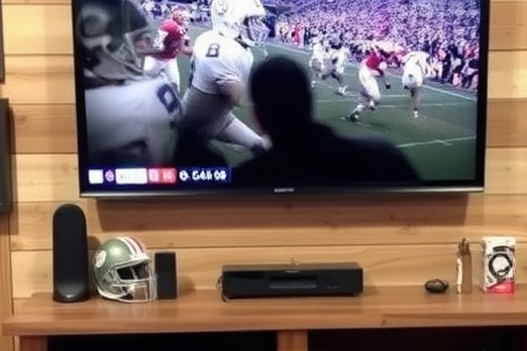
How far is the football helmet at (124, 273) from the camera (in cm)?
327.7
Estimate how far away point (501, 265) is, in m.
3.375
